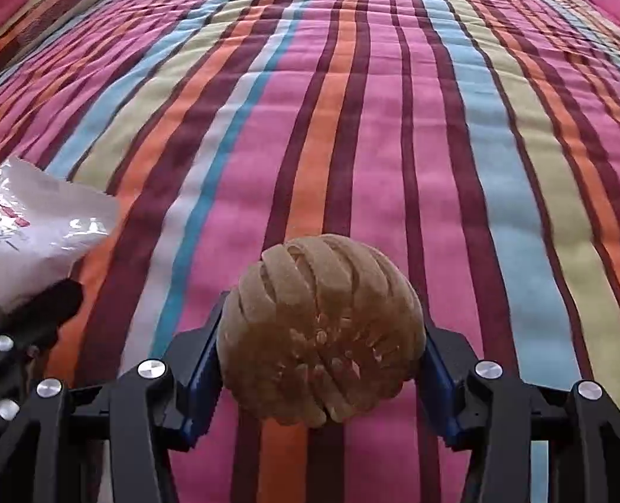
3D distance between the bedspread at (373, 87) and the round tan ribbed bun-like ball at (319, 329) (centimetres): 19
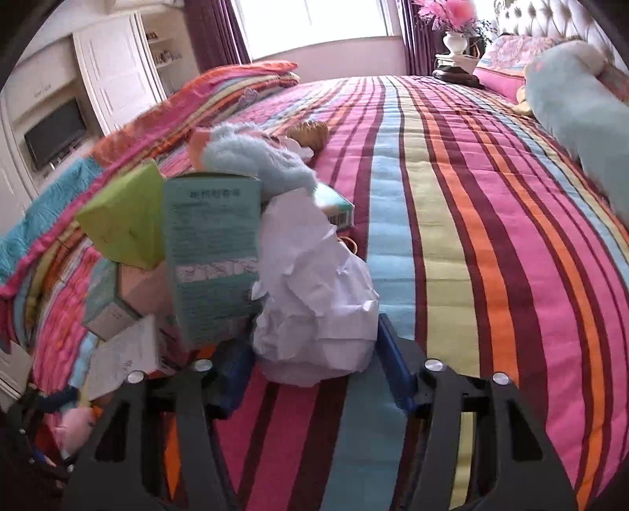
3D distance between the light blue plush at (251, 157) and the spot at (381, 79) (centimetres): 109
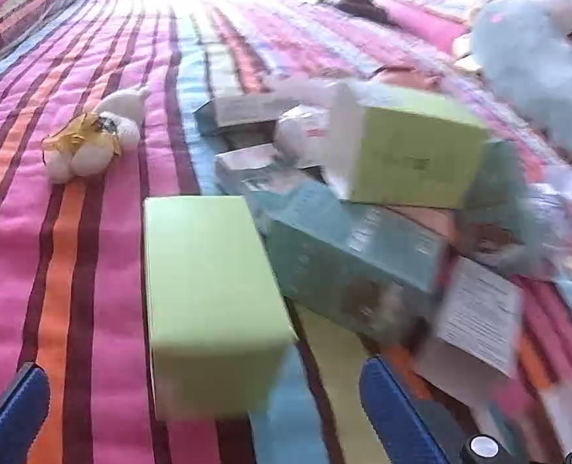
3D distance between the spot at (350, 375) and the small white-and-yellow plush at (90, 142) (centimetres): 22
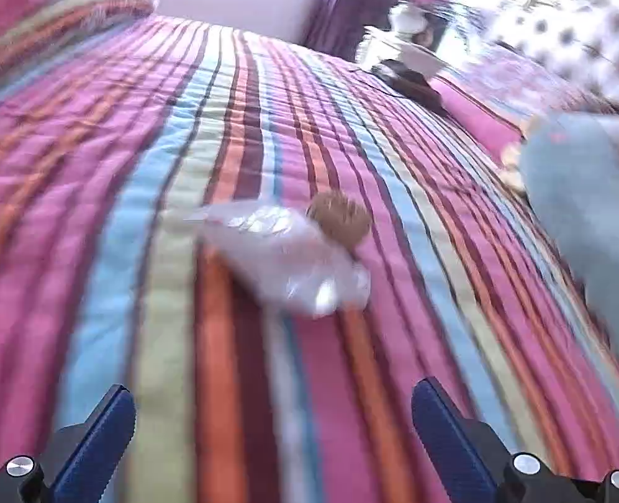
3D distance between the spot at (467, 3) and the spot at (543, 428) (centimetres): 186
